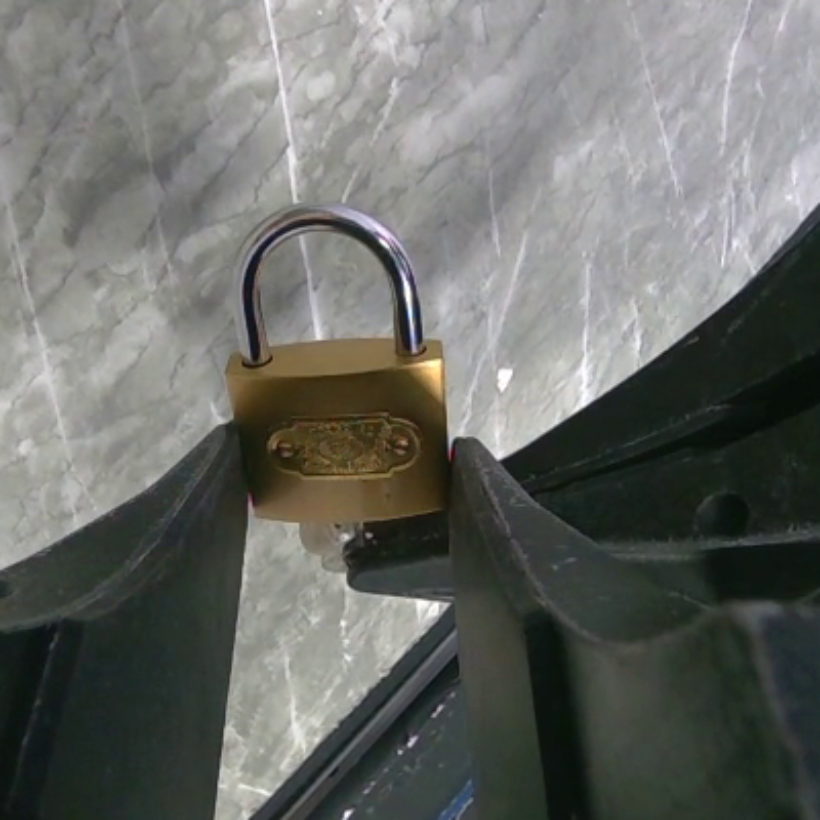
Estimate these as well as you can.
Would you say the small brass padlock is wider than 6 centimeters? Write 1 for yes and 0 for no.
0
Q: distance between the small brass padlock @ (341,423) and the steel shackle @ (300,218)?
A straight line from the small brass padlock @ (341,423) to the steel shackle @ (300,218) would be 3.4 centimeters long.
